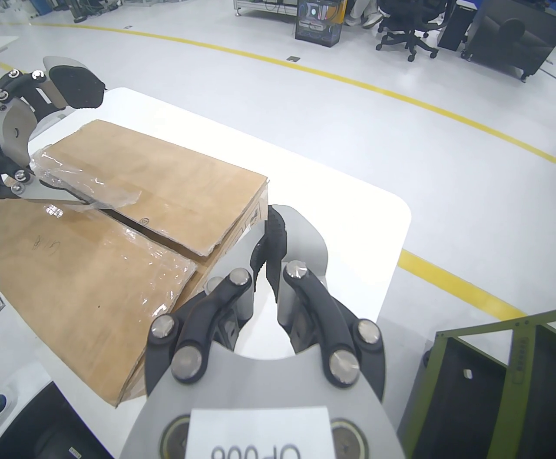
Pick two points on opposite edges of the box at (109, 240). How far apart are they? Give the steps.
Real size ≈ 24.1 cm
Endpoints: (41, 338), (177, 146)
Size in pixels = √((177 − 41)² + (338 − 146)²) = 235 px
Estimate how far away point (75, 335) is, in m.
0.166
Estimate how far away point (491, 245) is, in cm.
100.8
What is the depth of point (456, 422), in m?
0.592
